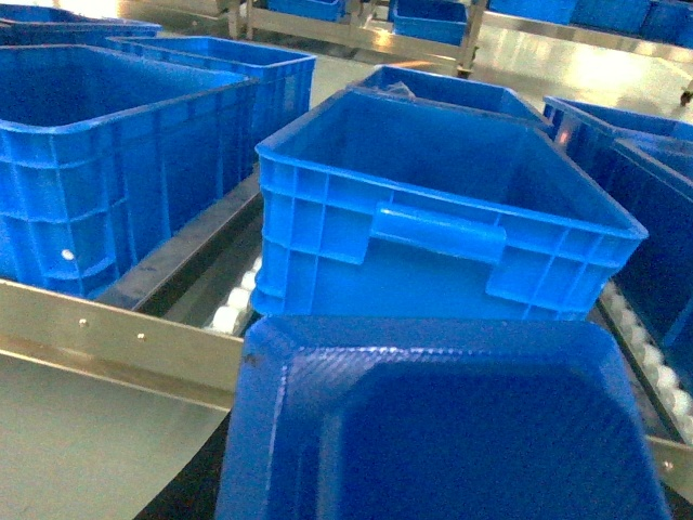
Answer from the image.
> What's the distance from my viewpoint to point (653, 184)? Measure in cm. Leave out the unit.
56
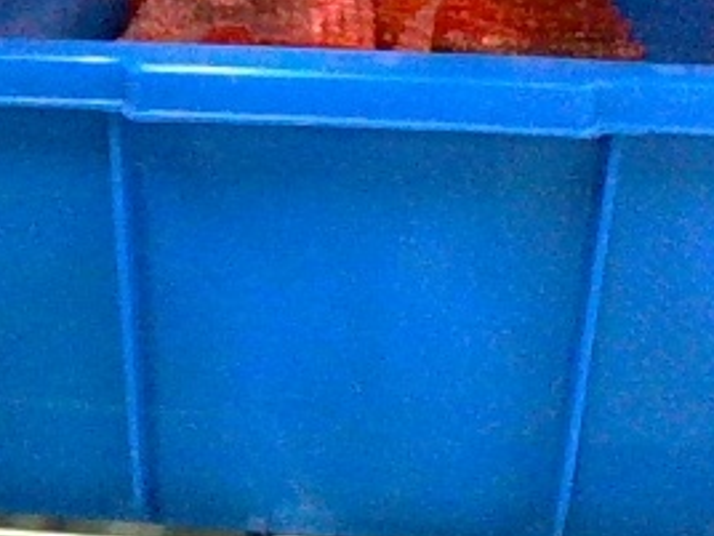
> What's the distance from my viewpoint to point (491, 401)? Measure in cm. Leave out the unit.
33
